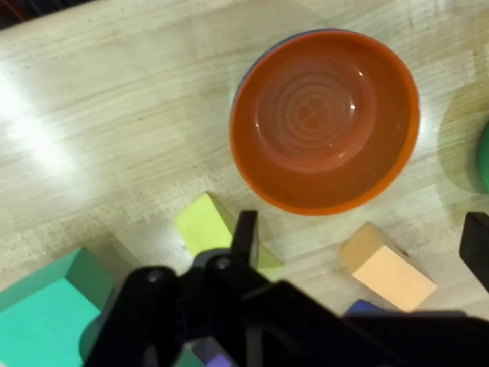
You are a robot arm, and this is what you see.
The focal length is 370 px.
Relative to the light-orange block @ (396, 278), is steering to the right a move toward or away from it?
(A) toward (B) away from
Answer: (A)
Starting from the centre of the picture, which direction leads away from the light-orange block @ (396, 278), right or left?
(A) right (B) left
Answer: (B)
